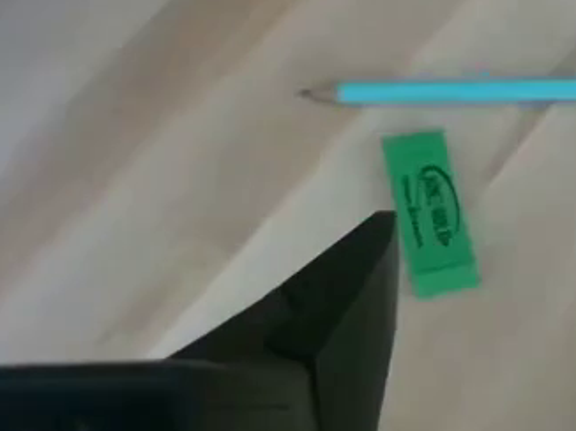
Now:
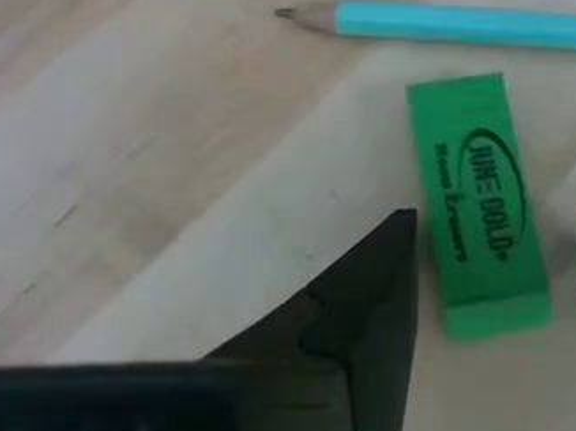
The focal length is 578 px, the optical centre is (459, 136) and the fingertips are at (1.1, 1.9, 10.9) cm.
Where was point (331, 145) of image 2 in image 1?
[338, 176]
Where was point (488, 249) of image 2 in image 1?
[436, 240]
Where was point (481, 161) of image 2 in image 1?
[430, 185]
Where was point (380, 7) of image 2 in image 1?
[365, 86]
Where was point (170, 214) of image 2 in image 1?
[242, 227]
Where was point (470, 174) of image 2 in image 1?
[423, 194]
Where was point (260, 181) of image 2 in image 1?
[295, 202]
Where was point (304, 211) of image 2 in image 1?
[324, 219]
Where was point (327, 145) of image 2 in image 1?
[336, 176]
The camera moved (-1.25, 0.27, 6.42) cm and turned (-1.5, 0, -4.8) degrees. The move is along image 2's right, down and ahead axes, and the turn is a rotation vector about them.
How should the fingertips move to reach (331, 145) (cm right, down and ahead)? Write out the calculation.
Match in image 1: (338, 176)
Lens distortion: small
Without the rotation = (338, 176) rotated by (1.5, 0, 4.8) degrees = (336, 151)
Parallax in y = 151 - 145 = 6 px, too small to triangulate
Estimated depth ~ 11.1 cm
Right of the camera = (x - centre x) * depth / focal length = (331 - 459) * 11.1 / 578 = -2.5 cm
Down from the camera = (y - centre y) * depth / focal length = (145 - 136) * 11.1 / 578 = 0.2 cm
Offset = (right, down, depth) - fingertips = (-2.5, 0.2, 11.1) - (1.1, 1.9, 10.9) = (-3.6, -1.7, 0.2) cm
Between the fingers? maybe
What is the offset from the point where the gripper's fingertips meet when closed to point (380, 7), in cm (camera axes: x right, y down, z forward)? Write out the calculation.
Match in image 1: (365, 86)
Lens distortion: small
Without the rotation = (365, 86) rotated by (1.5, 0, 4.8) degrees = (370, 63)
Parallax in y = 63 - 7 = 56 px
Pixels from centre = 63 - 136 = -73 px
Depth = (focal length * move down - pixels from centre * move ahead) / parallax = (578 * 0.27 - (-73) * 6.42) / 56 = (156.06 - (-468.66)) / 56 = 624.72 / 56 = 11.2 cm
Right of the camera = (x - centre x) * depth / focal length = (380 - 459) * 11.2 / 578 = -1.5 cm
Down from the camera = (y - centre y) * depth / focal length = (7 - 136) * 11.2 / 578 = -2.5 cm
Offset = (right, down, depth) - fingertips = (-1.5, -2.5, 11.2) - (1.1, 1.9, 10.9) = (-2.6, -4.4, 0.3) cm
Between the fingers? no
